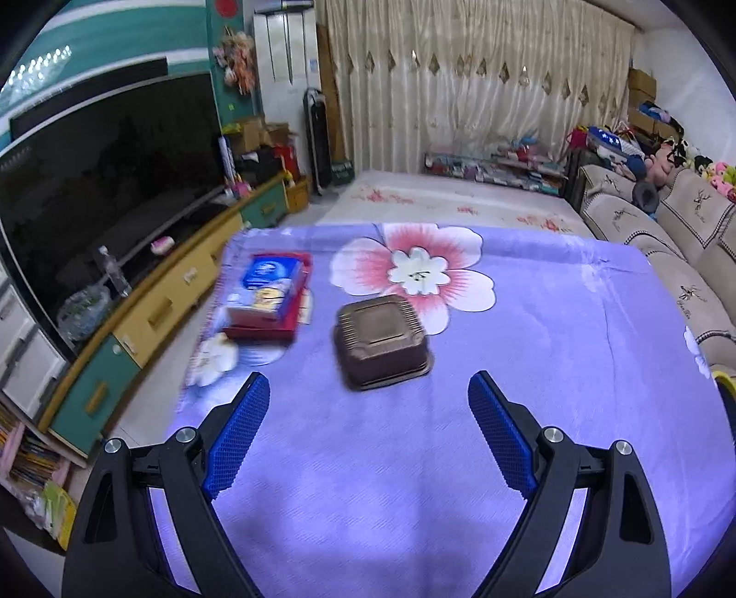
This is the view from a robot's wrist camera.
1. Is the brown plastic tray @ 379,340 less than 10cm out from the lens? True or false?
False
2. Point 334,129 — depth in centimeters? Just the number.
214.6
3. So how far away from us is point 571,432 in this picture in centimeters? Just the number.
14.8
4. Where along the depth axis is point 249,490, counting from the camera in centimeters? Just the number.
13.7
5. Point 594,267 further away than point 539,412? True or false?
True
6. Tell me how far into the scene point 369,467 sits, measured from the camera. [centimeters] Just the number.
15.1
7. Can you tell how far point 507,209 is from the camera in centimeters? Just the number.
160.2
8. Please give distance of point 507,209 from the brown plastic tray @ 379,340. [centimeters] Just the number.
179.3
